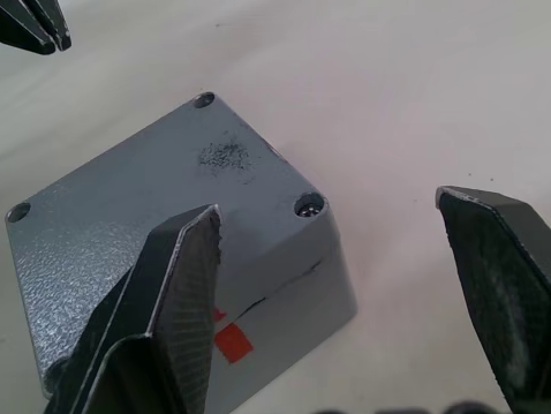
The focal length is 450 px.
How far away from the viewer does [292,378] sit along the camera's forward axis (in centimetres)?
13.6

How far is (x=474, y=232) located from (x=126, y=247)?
0.09 meters

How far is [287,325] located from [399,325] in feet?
0.12

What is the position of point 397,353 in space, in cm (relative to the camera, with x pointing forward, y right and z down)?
(13.1, 3.6, 4.3)

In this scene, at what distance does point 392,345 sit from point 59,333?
9.0 cm

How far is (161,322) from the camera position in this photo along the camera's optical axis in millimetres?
64

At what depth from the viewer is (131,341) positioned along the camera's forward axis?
0.202 ft

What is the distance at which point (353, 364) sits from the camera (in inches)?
5.25

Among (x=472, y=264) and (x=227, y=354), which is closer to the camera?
(x=472, y=264)

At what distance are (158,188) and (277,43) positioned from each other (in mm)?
160

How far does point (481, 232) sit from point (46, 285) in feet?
0.34

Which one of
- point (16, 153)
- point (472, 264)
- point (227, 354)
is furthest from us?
point (16, 153)

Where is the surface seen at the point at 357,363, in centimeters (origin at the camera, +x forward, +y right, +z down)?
(13.3, 2.4, 4.6)

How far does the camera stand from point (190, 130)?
14.1 cm

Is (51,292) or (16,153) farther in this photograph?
(16,153)

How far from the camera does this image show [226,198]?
118 mm

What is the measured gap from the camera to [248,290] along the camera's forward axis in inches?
4.23

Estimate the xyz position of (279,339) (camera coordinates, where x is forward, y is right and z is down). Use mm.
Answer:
(126, 1, 37)

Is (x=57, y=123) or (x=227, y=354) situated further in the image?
(x=57, y=123)

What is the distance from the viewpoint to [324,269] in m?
0.12

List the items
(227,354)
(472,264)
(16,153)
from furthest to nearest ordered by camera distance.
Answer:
(16,153) > (227,354) > (472,264)

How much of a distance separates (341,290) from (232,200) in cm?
4.1

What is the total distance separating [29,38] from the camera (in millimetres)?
118
